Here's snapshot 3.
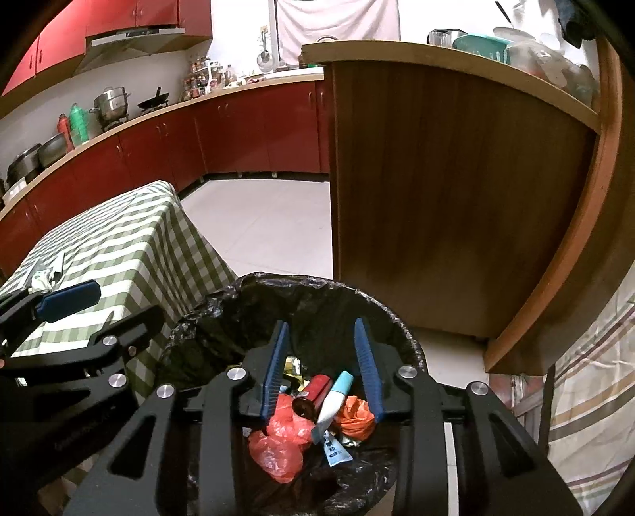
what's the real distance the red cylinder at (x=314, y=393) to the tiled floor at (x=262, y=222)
121.2 centimeters.
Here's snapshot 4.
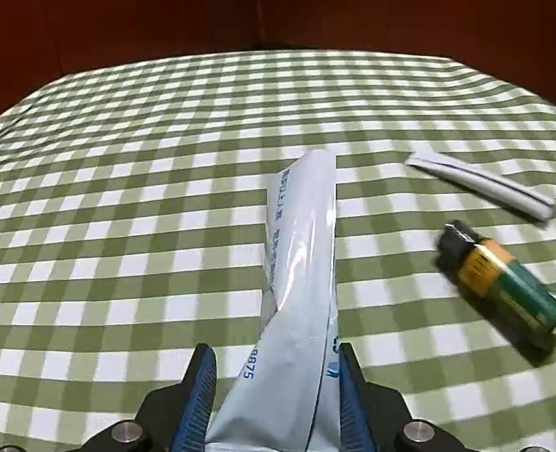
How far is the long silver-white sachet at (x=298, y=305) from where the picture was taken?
10.4 centimeters.
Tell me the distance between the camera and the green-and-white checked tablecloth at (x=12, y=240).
22.2 centimeters.
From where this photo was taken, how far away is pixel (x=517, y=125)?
28.6 centimeters.
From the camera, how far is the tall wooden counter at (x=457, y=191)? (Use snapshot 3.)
39.4 centimeters.
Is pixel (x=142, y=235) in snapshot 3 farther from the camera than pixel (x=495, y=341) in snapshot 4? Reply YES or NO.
YES.
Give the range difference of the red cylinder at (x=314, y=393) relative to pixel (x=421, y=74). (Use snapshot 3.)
-6.4 centimeters.
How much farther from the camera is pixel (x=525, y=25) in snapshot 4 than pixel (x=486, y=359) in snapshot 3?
59.6 centimeters.
